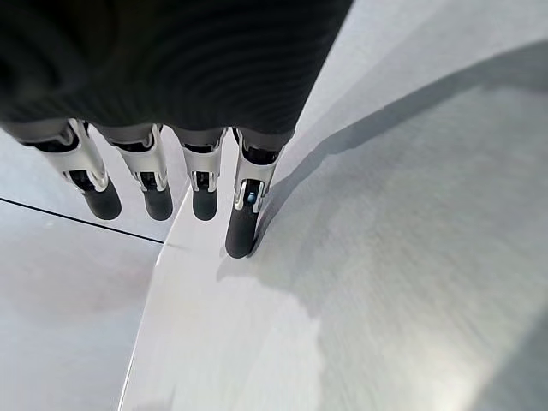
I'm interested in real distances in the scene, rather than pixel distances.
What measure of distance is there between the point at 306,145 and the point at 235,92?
7.4cm

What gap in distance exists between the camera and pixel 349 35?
0.411 feet

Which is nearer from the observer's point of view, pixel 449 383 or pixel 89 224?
pixel 449 383

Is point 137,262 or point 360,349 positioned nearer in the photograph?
point 360,349

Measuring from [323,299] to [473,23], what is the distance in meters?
0.082

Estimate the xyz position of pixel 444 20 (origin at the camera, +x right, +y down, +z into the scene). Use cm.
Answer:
(5.1, -5.5, 7.5)

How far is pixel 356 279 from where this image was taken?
0.235 ft

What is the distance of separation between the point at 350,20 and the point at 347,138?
0.073 m

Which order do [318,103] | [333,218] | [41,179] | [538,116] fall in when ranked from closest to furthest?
1. [538,116]
2. [333,218]
3. [318,103]
4. [41,179]

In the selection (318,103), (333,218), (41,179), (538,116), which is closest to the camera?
(538,116)

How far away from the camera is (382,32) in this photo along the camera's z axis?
0.099 metres

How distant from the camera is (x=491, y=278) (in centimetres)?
4.6

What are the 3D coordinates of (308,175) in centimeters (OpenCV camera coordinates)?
(2.0, -1.8, 11.3)

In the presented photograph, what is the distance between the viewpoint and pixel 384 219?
0.227 feet

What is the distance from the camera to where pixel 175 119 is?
0.062 m

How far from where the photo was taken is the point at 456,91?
0.064 metres

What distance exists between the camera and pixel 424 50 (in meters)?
0.078

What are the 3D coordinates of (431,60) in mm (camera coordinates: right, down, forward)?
(47, -44, 75)

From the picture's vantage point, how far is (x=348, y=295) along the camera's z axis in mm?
73

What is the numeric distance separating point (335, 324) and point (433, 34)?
0.283 feet

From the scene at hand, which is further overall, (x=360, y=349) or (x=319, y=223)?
(x=319, y=223)

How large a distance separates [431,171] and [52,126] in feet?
0.304
